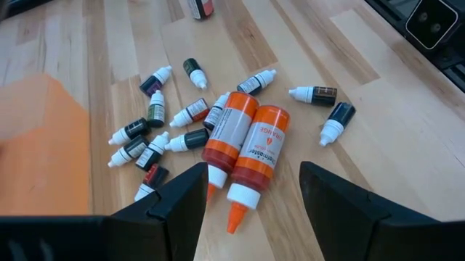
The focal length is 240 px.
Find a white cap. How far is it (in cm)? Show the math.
Pixel: (243, 195)
Endpoints: (228, 189), (258, 201)
Apparent size = √((258 - 228)² + (201 - 189)²) = 32 px
True size ≈ 2.7 cm
Distance = focal length · true size / apparent size = 240 · 2.7 / 32 = 20.2 cm
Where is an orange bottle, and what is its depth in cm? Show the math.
Pixel: (252, 171)
Endpoints: (229, 233), (278, 107)
Apparent size = √((278 - 229)² + (233 - 107)²) = 135 px
True size ≈ 12.0 cm
Distance = focal length · true size / apparent size = 240 · 12.0 / 135 = 21.3 cm
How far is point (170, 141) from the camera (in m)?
0.265
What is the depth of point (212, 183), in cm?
21.1
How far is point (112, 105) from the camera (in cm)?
31.2
